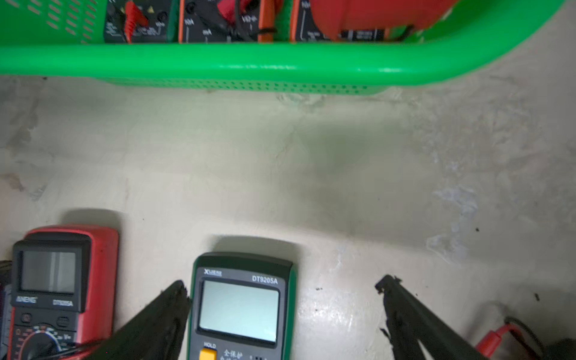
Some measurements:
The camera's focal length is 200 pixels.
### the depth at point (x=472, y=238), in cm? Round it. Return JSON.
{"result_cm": 16}

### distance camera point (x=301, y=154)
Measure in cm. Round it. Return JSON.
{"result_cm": 19}

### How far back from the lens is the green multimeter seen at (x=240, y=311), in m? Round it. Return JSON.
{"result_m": 0.16}

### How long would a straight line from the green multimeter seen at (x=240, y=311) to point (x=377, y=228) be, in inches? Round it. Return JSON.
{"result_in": 5}

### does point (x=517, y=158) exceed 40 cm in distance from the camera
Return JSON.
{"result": false}

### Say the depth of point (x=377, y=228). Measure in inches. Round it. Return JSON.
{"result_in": 7}

